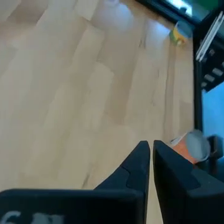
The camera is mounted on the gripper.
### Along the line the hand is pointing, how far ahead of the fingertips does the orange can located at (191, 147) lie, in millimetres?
approx. 260 millimetres

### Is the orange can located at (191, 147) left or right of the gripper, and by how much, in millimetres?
113 millimetres to the right

